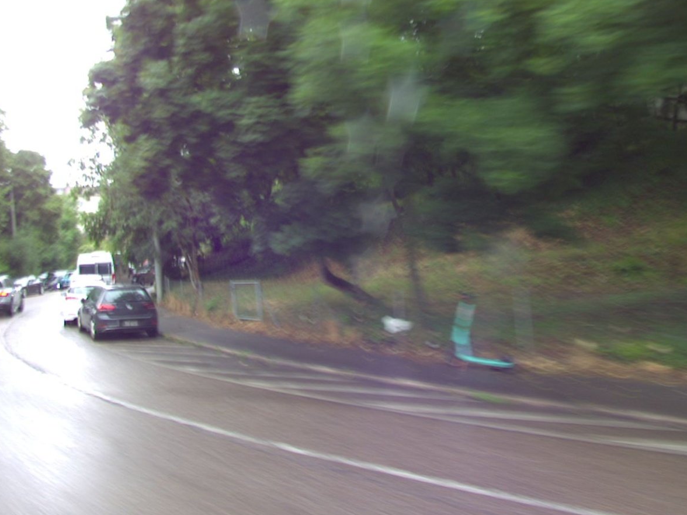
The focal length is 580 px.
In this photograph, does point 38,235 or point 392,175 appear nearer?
point 392,175

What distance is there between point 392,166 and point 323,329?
3979mm

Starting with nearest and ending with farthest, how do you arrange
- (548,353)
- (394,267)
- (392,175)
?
(548,353) < (392,175) < (394,267)

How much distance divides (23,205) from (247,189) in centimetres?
5184

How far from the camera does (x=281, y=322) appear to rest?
14.6 meters

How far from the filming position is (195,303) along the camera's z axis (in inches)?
799

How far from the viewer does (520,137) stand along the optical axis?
25.3 feet

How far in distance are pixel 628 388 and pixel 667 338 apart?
1.89 metres

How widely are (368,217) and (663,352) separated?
5.07 m

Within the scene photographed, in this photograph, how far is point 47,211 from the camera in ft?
181

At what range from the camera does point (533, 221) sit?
9.33 meters

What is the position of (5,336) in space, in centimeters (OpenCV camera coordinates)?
(-1100, 249, 1755)

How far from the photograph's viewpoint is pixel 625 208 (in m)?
21.0

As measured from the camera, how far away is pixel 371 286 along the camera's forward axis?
19.7 m

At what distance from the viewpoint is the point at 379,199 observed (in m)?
11.8

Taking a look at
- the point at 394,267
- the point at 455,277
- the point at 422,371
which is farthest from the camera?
the point at 394,267

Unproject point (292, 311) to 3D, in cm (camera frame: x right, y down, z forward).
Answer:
(-140, 142, 1568)

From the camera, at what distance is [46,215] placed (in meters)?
55.1

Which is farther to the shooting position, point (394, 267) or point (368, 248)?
point (394, 267)

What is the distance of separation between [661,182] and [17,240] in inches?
1900

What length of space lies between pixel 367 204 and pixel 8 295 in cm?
1842

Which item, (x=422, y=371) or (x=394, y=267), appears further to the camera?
(x=394, y=267)

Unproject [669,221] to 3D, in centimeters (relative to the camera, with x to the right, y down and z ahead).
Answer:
(972, -104, 1944)
